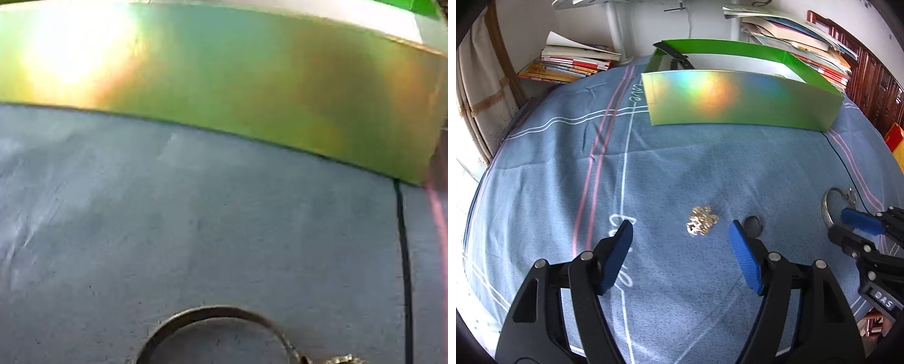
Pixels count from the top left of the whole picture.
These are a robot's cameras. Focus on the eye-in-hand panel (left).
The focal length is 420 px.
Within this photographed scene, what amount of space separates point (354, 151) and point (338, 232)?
4.8cm

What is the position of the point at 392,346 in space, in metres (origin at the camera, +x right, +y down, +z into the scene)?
(0.063, 0.055, 0.136)

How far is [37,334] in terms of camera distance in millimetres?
134

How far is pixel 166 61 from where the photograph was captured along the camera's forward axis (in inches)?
8.03

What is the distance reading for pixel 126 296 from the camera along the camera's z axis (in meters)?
0.149

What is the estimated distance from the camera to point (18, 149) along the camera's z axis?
0.720 ft

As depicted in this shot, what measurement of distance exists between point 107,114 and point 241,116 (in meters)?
0.083

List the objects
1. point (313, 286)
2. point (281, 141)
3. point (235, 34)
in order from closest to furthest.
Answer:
point (313, 286), point (235, 34), point (281, 141)

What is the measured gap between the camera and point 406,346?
136 millimetres

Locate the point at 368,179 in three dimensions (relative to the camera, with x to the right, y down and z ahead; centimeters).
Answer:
(7.2, -0.4, 20.3)

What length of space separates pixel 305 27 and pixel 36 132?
0.523 feet

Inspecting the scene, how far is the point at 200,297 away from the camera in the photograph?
0.492 feet

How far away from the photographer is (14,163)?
0.689 ft

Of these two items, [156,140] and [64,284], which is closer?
[64,284]

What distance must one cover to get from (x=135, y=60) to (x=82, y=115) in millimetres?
57

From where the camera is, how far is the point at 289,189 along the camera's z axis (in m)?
0.195

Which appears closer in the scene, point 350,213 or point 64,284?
point 64,284
